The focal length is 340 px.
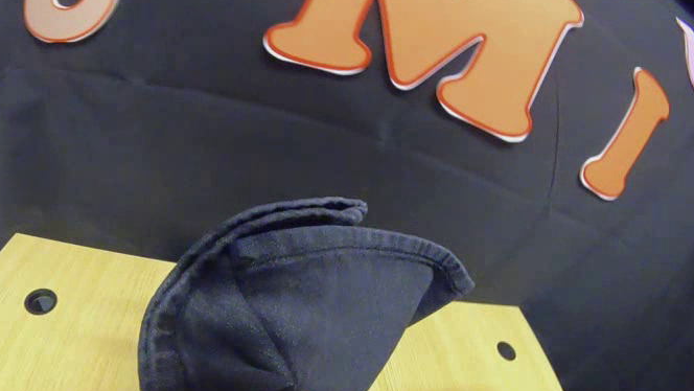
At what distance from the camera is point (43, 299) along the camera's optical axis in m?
0.341

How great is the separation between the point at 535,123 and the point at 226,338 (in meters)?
0.547

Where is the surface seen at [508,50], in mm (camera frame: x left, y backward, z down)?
(-240, -401, -244)

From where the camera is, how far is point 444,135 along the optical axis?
47.8 centimetres

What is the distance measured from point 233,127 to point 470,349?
673mm

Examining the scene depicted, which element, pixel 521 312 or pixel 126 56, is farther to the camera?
pixel 521 312

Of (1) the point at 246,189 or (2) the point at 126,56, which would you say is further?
(1) the point at 246,189

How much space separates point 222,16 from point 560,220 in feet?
2.407

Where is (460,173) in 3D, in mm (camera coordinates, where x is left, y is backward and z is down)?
(-183, -520, -46)

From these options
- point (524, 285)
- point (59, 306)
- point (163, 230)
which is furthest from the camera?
point (524, 285)

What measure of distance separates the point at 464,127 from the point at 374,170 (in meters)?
0.158

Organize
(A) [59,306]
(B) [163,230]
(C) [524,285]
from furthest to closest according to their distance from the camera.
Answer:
1. (C) [524,285]
2. (B) [163,230]
3. (A) [59,306]

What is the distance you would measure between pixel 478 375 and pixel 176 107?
0.773 metres

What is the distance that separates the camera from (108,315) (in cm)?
38.7

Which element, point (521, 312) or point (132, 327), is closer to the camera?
point (132, 327)

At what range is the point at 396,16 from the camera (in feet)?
1.187

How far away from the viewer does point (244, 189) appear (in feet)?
1.623

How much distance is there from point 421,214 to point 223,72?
395mm

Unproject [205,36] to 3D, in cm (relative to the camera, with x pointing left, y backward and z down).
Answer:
(16.5, -36.1, -24.4)

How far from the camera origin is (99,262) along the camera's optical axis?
1.551ft

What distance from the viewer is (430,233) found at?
589 millimetres

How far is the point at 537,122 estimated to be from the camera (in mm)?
474

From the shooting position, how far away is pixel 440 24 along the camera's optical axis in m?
0.377
